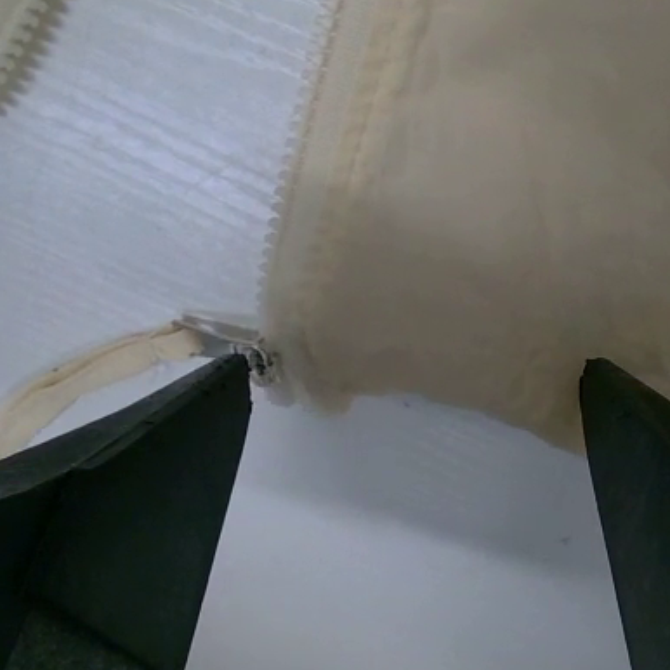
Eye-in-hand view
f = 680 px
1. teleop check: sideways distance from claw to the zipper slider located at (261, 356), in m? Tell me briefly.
Probably 0.038 meters left.
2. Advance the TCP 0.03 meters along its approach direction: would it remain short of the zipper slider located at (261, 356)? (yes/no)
no
